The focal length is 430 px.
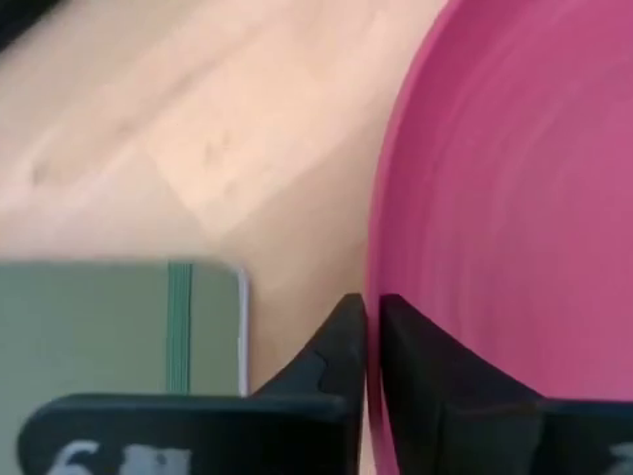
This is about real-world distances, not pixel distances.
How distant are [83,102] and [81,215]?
3.6cm

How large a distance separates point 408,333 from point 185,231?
0.08 metres

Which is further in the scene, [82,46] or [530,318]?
[82,46]

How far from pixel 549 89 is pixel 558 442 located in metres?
0.12

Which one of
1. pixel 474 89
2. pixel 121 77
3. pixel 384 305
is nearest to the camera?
pixel 384 305

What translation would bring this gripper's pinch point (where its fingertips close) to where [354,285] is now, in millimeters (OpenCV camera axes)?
(-2, -6, 20)

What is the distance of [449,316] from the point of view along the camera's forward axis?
0.12 meters

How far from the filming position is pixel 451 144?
4.63 inches

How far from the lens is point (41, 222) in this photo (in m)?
0.14

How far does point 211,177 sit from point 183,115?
0.02 meters

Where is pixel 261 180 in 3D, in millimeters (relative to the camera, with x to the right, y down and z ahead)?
(-17, -18, 134)

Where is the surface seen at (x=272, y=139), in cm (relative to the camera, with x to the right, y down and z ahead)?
(-1.4, -3.1, 13.4)

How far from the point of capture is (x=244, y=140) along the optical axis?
0.14 m

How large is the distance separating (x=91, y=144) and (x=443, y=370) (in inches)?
4.97

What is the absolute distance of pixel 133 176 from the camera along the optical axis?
136mm

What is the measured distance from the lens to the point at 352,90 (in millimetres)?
133

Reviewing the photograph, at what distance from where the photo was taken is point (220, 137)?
135mm

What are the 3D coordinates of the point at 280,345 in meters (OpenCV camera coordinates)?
(-0.011, 0.032, 0.127)

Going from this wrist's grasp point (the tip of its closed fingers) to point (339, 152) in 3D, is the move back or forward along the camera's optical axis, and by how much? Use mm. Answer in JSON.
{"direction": "forward", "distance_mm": 24}

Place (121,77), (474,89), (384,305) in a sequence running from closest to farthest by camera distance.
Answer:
1. (384,305)
2. (474,89)
3. (121,77)

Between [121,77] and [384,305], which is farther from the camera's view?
[121,77]

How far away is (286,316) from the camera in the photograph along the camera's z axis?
0.13 meters

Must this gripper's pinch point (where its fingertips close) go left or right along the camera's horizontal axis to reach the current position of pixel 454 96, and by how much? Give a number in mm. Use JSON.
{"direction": "right", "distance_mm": 24}

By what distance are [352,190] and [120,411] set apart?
104 mm

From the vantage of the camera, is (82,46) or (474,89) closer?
(474,89)

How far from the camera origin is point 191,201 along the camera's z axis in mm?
134

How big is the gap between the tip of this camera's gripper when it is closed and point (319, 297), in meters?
0.02
